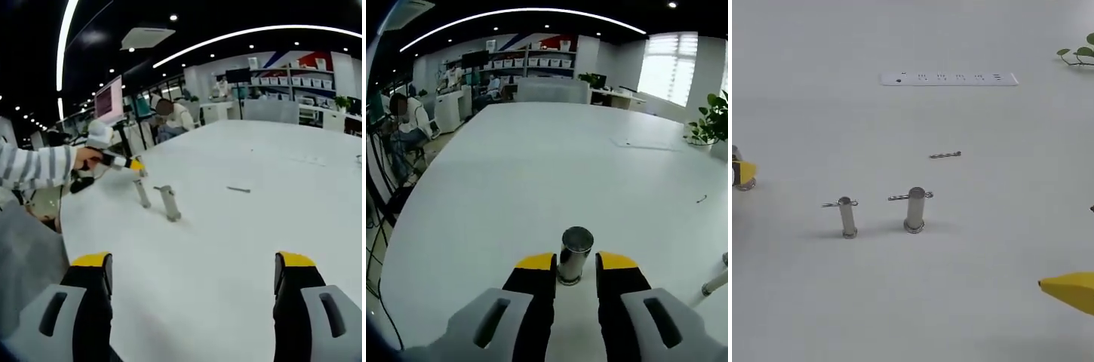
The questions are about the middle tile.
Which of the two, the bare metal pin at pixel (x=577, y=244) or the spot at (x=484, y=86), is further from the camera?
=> spot at (x=484, y=86)
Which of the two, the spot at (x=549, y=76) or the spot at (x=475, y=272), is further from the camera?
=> spot at (x=549, y=76)
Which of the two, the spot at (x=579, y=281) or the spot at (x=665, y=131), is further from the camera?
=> spot at (x=665, y=131)
